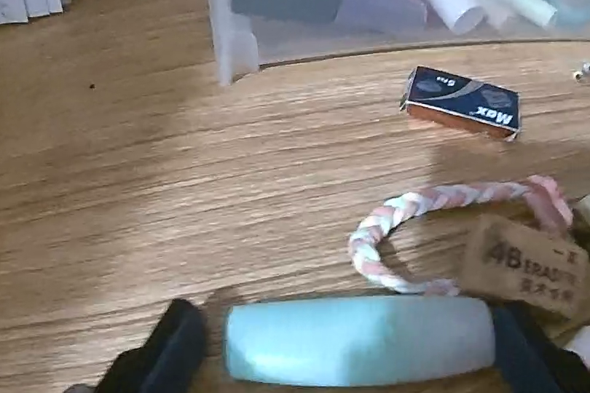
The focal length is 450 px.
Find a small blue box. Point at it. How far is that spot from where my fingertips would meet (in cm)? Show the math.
Where the fingertips would meet: pixel (348, 307), depth ≈ 13.1 cm
Small blue box: pixel (444, 98), depth ≈ 17.8 cm
Forward = object depth − fingertip depth = 17.8 − 13.1 = 4.7 cm
Right of the fingertips ≈ 3.9 cm
Down from the fingertips ≈ -7.3 cm
Distance = √(forward² + right² + down²) = √(4.7² + 3.9² + (-7.3)²) = 9.5 cm
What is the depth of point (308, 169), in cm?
16.0
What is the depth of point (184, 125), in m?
0.170
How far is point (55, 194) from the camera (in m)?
0.144
